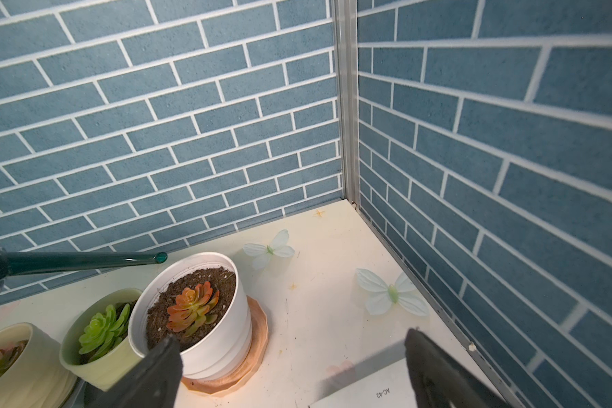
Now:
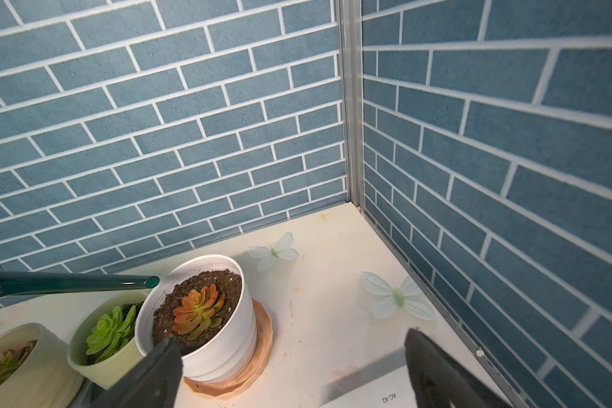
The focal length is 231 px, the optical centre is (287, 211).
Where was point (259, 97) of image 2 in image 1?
[254, 93]
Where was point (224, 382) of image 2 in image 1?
[220, 380]
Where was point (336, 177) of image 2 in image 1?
[331, 175]
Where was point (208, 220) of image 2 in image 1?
[203, 217]
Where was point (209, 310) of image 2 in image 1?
[204, 307]
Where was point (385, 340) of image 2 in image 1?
[380, 336]
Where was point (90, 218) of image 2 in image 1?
[82, 215]
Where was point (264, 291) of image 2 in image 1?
[259, 288]
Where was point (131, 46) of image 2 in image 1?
[122, 40]
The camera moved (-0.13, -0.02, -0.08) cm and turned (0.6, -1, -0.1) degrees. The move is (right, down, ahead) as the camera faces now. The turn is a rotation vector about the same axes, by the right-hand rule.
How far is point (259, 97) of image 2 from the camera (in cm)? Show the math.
Same point in image 1: (254, 93)
Lens distortion: small, but non-square pixels can throw off triangulation
Estimated depth: about 44.4 cm
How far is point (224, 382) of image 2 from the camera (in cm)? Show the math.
Same point in image 1: (220, 380)
Lens distortion: small, but non-square pixels can throw off triangulation
Estimated depth: about 30.6 cm
